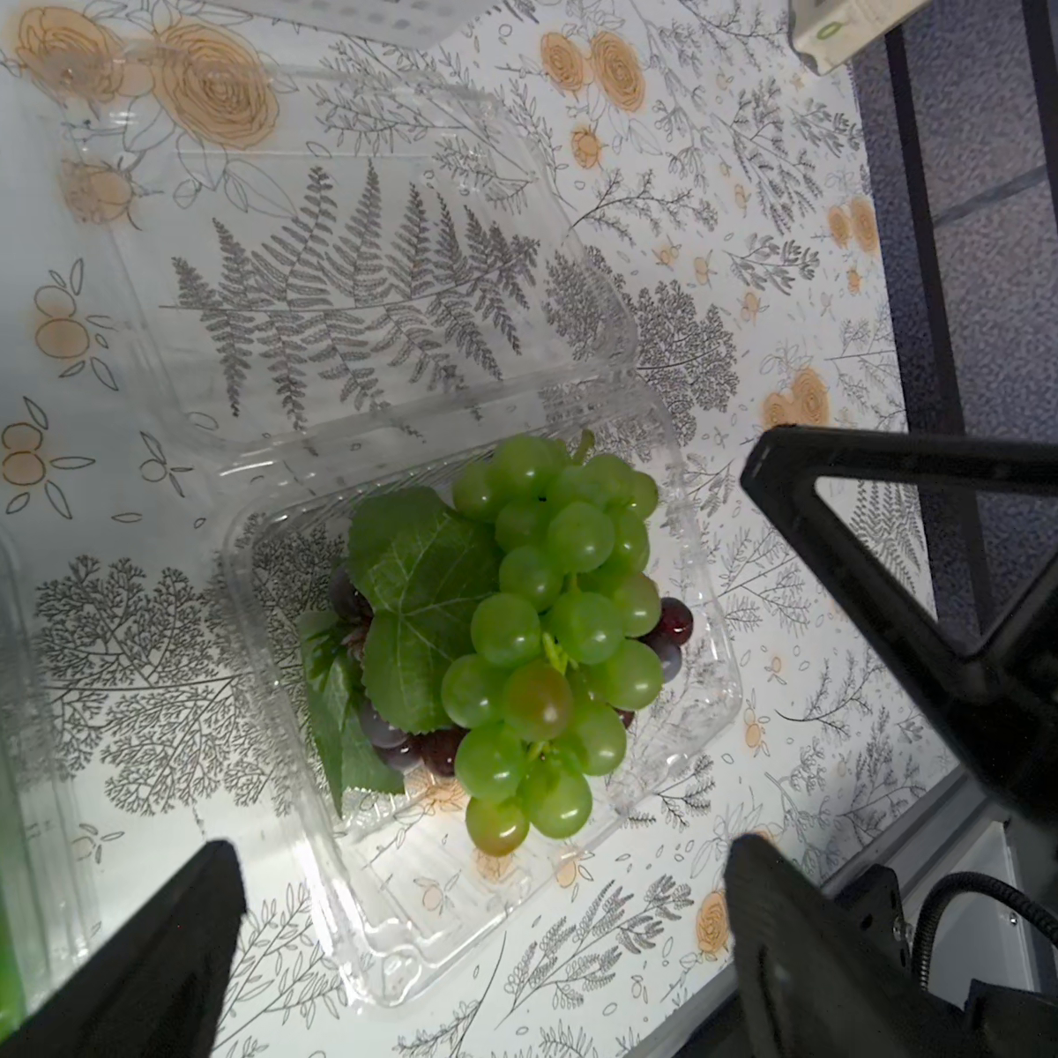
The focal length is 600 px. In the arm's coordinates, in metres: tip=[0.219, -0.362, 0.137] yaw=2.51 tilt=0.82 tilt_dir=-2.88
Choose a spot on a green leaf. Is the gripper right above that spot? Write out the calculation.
Green leaf: at (428, 578)
Going straight down, the gripper lands at: (270, 736)
Error right in the picture ≈ 0.026 m
Error up in the picture ≈ 0.045 m
Picture right, in the arm's axes = (cos(yaw), sin(yaw)) = (cos(2.51), sin(2.51)) = (-0.807, 0.590)
Picture up, in the arm's axes = (-sin(yaw), cos(yaw)) = (-0.590, -0.807)
Move = error right × picture right + error up × picture up = 0.026 × (-0.807, 0.590) + 0.045 × (-0.590, -0.807) = (-0.048, -0.021) m
New position = tip + move = (0.219, -0.362) + (-0.048, -0.021) = (0.171, -0.383) m
Length of the move = √((-0.048)² + (-0.021)²) = 0.052 m
Lined up (within 0.02 m)? 0.052 ≥ 0.02, so no
